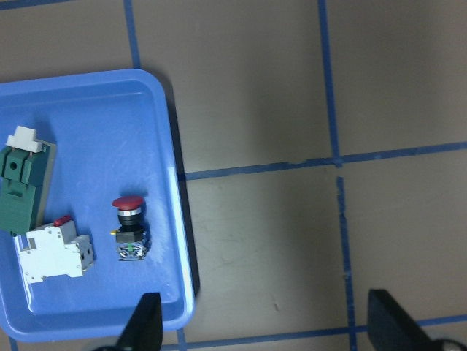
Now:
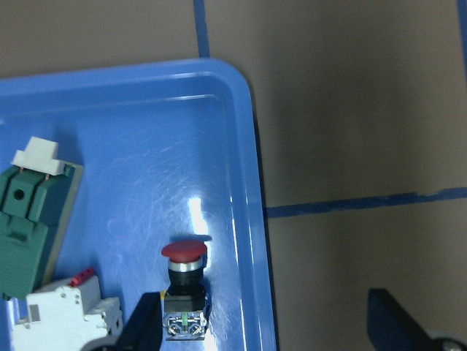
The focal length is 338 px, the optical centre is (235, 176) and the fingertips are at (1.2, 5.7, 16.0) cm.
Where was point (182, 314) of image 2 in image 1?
[128, 244]
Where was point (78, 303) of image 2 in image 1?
[60, 236]
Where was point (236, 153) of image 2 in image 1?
[158, 136]
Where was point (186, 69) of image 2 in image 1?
[120, 76]
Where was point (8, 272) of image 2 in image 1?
[12, 217]
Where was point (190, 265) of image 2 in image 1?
[131, 211]
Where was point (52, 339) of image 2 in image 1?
[45, 260]
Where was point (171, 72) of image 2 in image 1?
[109, 79]
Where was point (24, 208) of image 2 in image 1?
[18, 174]
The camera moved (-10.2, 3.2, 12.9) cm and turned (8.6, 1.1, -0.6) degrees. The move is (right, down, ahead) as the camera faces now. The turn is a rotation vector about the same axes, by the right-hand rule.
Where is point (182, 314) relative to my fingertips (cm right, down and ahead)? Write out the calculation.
In image 1: (128, 244)
Lens distortion: small
Without the rotation = (128, 244) rotated by (-8.6, -1.1, 0.6) degrees = (115, 298)
Shift in x = 115 − 182 = -67 px
Pixels from centre = 115 − 235 = -120 px
Depth = (focal length × move right − pixels from centre × move ahead) / shift = (338 × (-10.2) − (-120) × 12.9) / (-67) = (-3447.6 − (-1548)) / (-67) = -1899.6 / (-67) = 28.4 cm
Right of the camera = (x − centre x) × depth / focal length = (182 − 235) × 28.4 / 338 = -4.5 cm
Down from the camera = (y − centre y) × depth / focal length = (314 − 176) × 28.4 / 338 = 11.6 cm
Offset = (right, down, depth) − fingertips = (-4.5, 11.6, 28.4) − (1.2, 5.7, 16.0) = (-5.7, 5.9, 12.4) cm
Would closing now pinch that exact spot? no
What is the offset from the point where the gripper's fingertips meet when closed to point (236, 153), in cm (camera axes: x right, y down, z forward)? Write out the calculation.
In image 1: (158, 136)
Lens distortion: small
Without the rotation = (158, 136) rotated by (-8.6, -1.1, 0.6) degrees = (152, 186)
Shift in x = 152 − 236 = -84 px
Pixels from centre = 152 − 235 = -83 px
Depth = (focal length × move right − pixels from centre × move ahead) / shift = (338 × (-10.2) − (-83) × 12.9) / (-84) = (-3447.6 − (-1070.7)) / (-84) = -2376.9 / (-84) = 28.3 cm
Right of the camera = (x − centre x) × depth / focal length = (236 − 235) × 28.3 / 338 = 0.1 cm
Down from the camera = (y − centre y) × depth / focal length = (153 − 176) × 28.3 / 338 = -1.9 cm
Offset = (right, down, depth) − fingertips = (0.1, -1.9, 28.3) − (1.2, 5.7, 16.0) = (-1.1, -7.6, 12.3) cm
Would closing now pinch that exact spot? no
